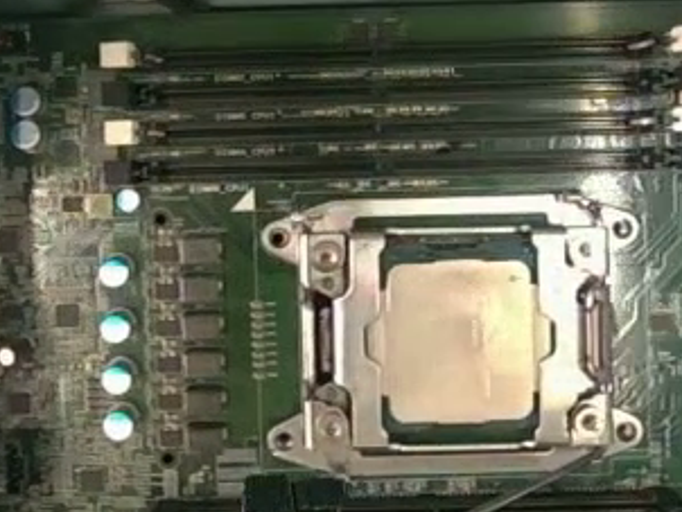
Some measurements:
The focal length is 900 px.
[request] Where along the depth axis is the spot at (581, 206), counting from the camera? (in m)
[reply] about 0.252 metres
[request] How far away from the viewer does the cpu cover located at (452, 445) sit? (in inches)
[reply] about 10.0 inches
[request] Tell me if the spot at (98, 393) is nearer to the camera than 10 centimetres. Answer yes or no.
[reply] no
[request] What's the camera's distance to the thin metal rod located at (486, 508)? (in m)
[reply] about 0.259 metres
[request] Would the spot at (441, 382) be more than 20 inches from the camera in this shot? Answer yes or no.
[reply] no
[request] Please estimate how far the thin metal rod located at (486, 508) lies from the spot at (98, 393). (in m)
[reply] about 0.111 metres
